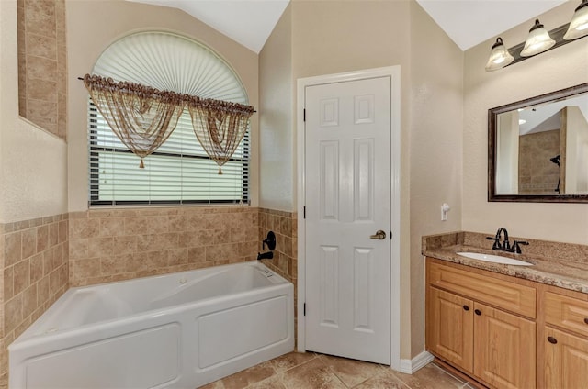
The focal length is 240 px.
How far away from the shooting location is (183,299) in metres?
2.25

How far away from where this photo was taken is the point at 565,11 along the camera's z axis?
1602 mm

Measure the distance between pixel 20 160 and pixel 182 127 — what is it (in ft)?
4.01

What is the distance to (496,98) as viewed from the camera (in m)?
1.95

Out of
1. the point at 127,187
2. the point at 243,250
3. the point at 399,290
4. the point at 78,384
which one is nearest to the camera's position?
the point at 78,384

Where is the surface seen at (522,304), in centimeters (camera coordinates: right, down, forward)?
(131, 63, 138)

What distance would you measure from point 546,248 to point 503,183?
0.53 m

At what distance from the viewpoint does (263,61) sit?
2619mm

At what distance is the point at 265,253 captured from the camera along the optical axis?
2420 millimetres

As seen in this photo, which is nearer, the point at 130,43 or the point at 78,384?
the point at 78,384

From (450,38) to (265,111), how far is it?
1.76 metres

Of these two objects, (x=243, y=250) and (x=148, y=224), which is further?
(x=243, y=250)

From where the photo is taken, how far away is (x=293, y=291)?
204 centimetres

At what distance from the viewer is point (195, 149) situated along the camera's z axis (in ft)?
8.00

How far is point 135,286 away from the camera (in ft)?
6.91

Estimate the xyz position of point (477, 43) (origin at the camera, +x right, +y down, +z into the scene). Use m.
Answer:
(1.56, -1.29, 2.05)

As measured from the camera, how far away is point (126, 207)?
2.15m

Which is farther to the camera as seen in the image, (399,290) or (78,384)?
(399,290)

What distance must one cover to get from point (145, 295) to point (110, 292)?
262 mm

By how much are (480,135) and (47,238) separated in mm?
3342

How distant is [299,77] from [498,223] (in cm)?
201

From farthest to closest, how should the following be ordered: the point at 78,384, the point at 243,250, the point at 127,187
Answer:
the point at 243,250 > the point at 127,187 > the point at 78,384

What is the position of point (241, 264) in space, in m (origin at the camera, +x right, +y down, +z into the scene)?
(-0.56, 0.74, 2.56)
